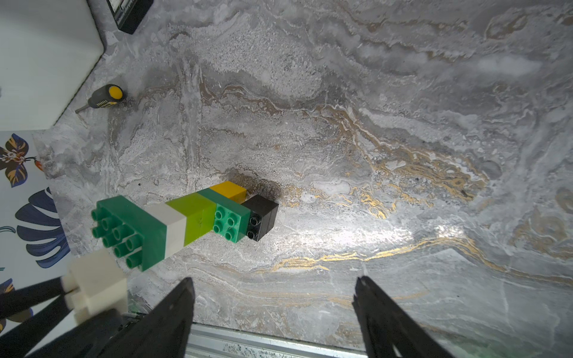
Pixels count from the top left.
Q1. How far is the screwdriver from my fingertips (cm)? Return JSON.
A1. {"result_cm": 39.0}

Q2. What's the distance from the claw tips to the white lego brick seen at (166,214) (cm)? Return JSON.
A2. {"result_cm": 13.1}

